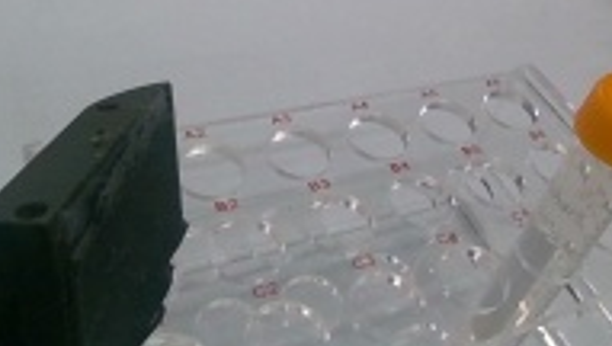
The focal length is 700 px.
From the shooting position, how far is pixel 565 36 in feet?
1.23

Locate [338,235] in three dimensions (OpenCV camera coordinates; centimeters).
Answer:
(0.8, 1.5, 16.7)

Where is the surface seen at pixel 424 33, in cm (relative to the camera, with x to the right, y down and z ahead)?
(6.1, -7.2, 35.0)

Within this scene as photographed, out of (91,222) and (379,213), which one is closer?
(91,222)

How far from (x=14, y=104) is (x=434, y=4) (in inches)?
8.51

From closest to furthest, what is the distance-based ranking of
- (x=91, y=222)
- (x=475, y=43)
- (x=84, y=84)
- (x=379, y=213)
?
(x=91, y=222) < (x=379, y=213) < (x=84, y=84) < (x=475, y=43)

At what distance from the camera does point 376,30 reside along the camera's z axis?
34.5cm

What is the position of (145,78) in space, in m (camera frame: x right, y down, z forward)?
(-0.066, -0.040, 0.292)

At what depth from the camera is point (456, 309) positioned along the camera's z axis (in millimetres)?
159

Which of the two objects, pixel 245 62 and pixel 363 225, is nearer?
pixel 363 225

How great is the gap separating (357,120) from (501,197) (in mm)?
45

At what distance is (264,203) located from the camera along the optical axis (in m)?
0.17

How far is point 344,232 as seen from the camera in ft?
0.55

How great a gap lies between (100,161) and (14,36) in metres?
0.24

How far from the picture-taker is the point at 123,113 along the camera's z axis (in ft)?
0.29

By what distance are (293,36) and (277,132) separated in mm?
154

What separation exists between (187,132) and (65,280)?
112 millimetres

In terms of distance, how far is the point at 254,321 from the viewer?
147 mm

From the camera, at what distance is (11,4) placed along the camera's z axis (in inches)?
12.04

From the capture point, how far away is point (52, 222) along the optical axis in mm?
67

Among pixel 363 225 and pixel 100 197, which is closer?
pixel 100 197

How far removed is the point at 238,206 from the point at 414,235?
0.04 meters

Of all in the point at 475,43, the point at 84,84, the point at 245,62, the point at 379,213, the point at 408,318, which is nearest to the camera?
the point at 408,318
